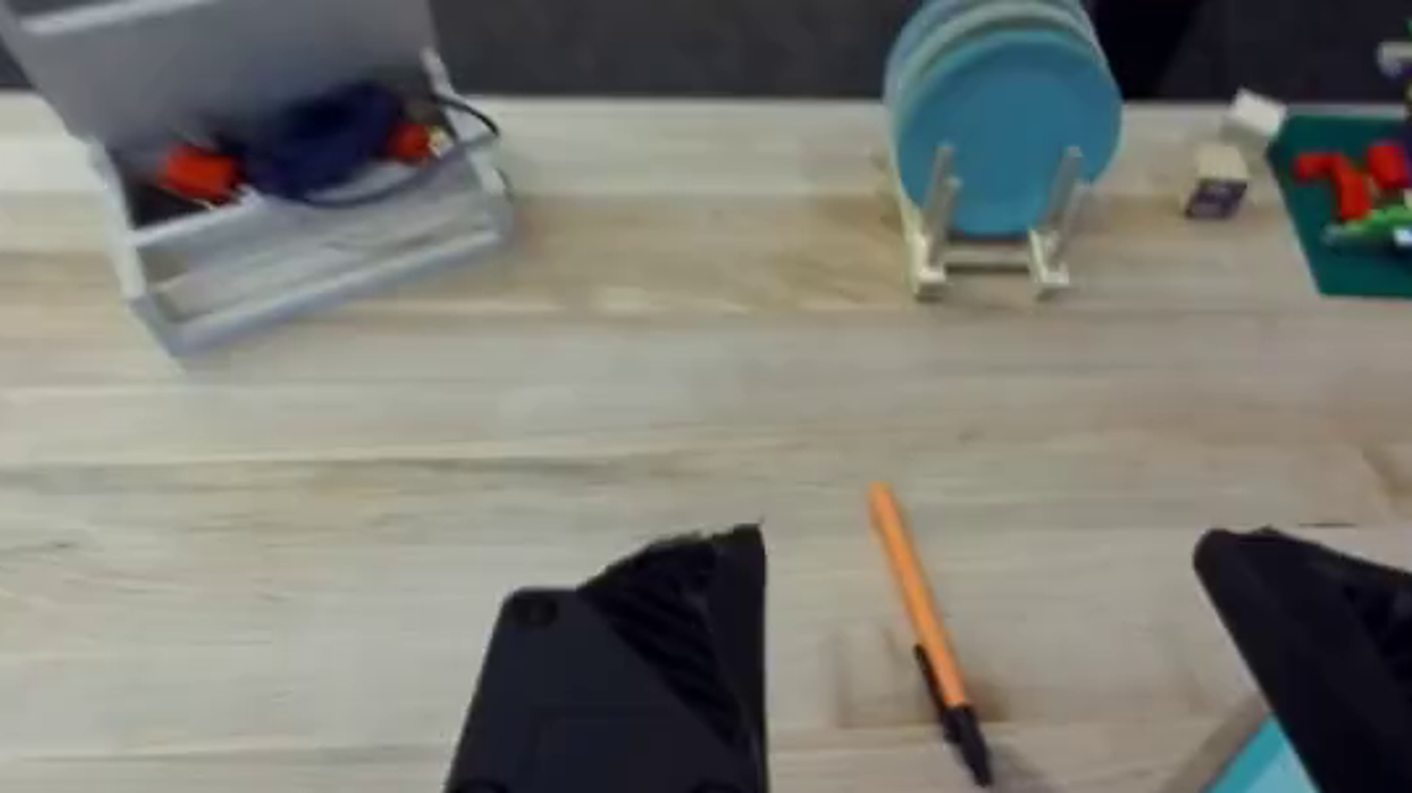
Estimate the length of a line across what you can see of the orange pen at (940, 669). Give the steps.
Real span ≈ 14.1 cm
Opposite edges: (873, 486), (983, 786)
Span in pixels = √((983 - 873)² + (786 - 486)²) = 320 px
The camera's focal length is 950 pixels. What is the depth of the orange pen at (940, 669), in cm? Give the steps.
Distance = focal length · real span / span in pixels = 950 · 14.1 / 320 = 41.9 cm
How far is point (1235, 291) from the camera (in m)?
0.537
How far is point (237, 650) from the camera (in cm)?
40.2
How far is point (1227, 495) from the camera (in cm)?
46.6
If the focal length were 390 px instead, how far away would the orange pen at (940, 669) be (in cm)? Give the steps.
Distance = focal length · real span / span in pixels = 390 · 14.1 / 320 = 17.2 cm
